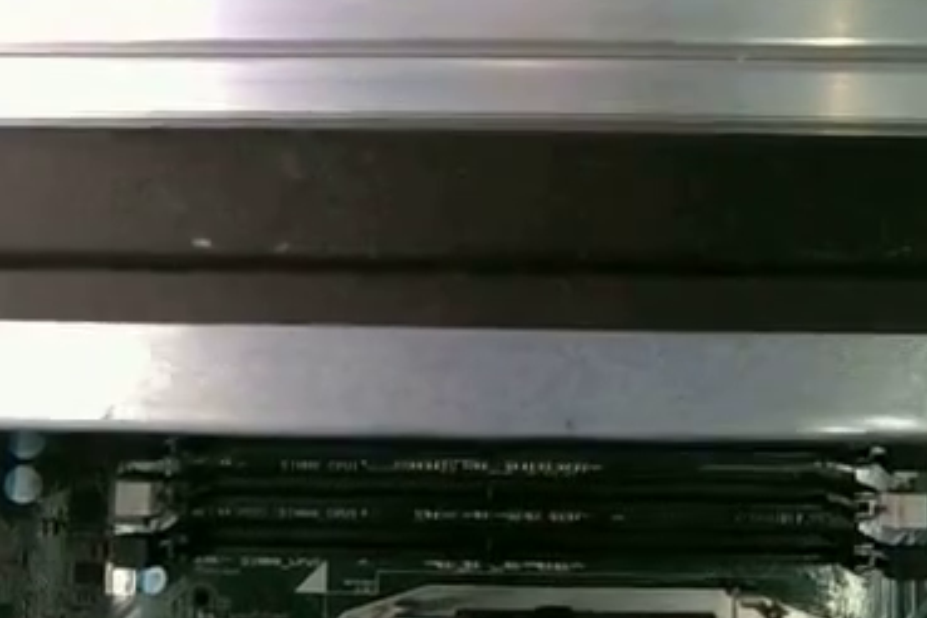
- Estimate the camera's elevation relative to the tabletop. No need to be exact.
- Approximately 24 cm
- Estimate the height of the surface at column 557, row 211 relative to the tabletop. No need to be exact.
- Approximately 18 cm
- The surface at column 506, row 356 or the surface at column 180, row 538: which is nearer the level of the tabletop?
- The surface at column 180, row 538
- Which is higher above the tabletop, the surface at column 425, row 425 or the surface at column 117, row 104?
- The surface at column 425, row 425
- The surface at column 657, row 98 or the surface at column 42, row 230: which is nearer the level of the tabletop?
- The surface at column 657, row 98
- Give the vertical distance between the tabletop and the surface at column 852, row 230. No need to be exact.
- Approximately 18 cm
